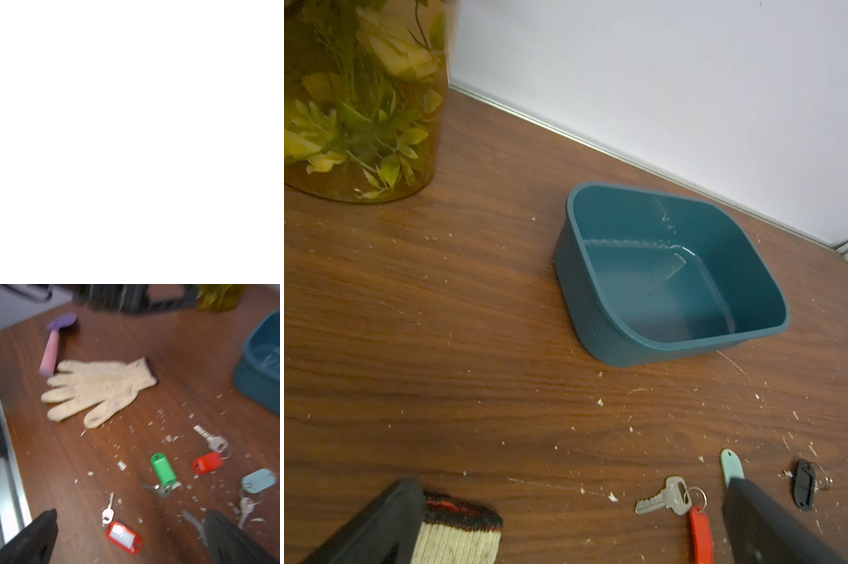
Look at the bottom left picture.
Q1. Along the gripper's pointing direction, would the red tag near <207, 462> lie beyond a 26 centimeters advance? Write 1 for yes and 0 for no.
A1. 0

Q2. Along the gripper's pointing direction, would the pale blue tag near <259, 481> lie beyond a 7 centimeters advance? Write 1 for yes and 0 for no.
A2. 1

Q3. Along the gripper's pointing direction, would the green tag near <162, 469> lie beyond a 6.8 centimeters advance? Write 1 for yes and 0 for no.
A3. 1

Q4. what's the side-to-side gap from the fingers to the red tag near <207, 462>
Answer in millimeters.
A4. right by 123

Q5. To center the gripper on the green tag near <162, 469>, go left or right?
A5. right

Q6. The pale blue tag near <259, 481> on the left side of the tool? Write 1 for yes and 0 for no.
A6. 0

